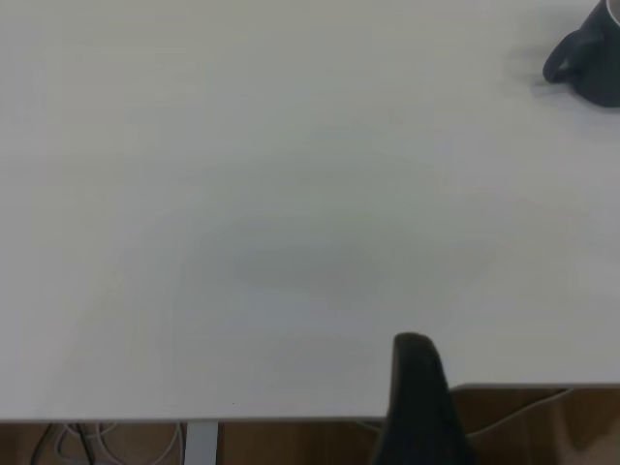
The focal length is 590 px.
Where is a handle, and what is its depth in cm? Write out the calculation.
Location: (579, 39)
Opposite edges: (546, 79), (590, 31)
Span in pixels = sqrt((590 - 546)^2 + (79 - 31)^2) = 65 px
Real span: about 5.8 cm
Distance = focal length * real span / span in pixels = 590 * 5.8 / 65 = 52.6 cm
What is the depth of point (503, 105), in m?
0.587
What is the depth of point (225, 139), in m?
0.565
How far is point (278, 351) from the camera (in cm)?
47.8
